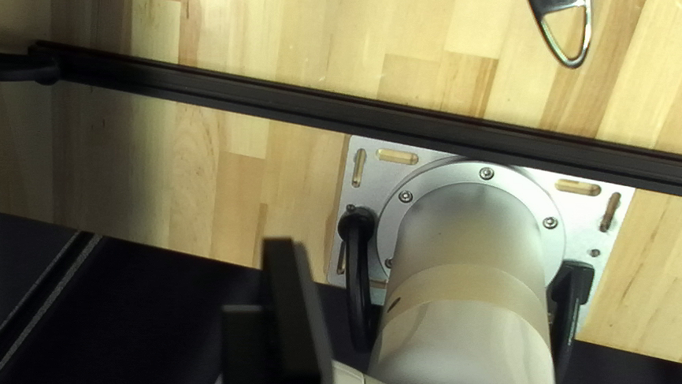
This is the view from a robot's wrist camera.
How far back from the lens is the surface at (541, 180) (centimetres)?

58.2 centimetres

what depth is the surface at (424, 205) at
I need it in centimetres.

56.4 centimetres

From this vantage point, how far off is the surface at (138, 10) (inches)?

22.7 inches

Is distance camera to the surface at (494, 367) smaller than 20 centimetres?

no

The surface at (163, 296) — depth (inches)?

40.4 inches

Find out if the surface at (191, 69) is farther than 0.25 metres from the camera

yes

